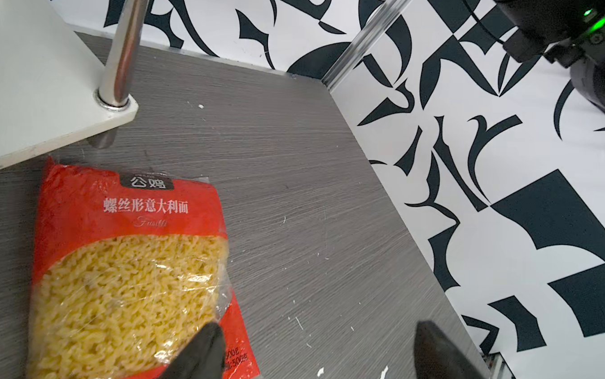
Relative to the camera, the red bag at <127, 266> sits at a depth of 0.272 meters.
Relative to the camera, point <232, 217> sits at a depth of 0.410 meters.
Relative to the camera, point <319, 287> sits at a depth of 0.441 meters.
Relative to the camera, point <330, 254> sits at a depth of 0.487 meters.
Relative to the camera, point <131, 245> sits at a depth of 0.280 meters.
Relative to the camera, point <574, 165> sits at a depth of 0.527 meters.
